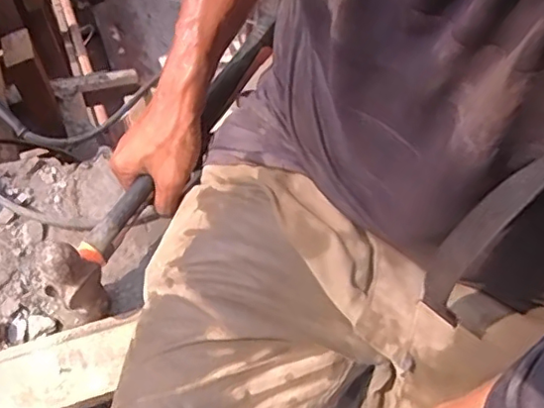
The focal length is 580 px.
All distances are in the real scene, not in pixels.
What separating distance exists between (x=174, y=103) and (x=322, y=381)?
0.832ft

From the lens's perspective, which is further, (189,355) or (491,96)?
(189,355)

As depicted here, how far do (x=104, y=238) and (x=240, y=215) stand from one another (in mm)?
125

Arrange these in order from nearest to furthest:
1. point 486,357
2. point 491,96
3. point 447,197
point 491,96, point 447,197, point 486,357

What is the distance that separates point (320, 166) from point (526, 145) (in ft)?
0.55

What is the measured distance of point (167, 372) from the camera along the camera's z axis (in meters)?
0.42

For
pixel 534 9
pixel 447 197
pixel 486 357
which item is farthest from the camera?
pixel 486 357

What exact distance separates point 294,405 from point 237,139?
0.698 ft

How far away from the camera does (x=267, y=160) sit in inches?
18.33

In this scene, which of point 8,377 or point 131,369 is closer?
point 131,369

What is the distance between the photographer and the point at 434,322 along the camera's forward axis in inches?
16.81

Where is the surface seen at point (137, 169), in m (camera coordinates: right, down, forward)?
(-0.123, -0.031, 0.516)

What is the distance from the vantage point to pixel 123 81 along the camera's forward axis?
3.668 feet

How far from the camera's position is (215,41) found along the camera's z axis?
19.26 inches

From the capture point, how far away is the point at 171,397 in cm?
41.3

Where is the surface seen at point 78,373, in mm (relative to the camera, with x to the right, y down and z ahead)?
(-174, 154, 498)

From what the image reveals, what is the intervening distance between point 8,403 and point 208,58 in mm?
350

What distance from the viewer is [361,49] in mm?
316

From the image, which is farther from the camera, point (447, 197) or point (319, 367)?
point (319, 367)

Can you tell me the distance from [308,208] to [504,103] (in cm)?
20.7

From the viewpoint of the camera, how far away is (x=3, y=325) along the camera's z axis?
521mm

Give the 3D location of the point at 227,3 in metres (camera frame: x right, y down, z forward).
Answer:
(-0.038, -0.163, 0.479)

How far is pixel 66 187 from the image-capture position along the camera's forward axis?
1.958 ft
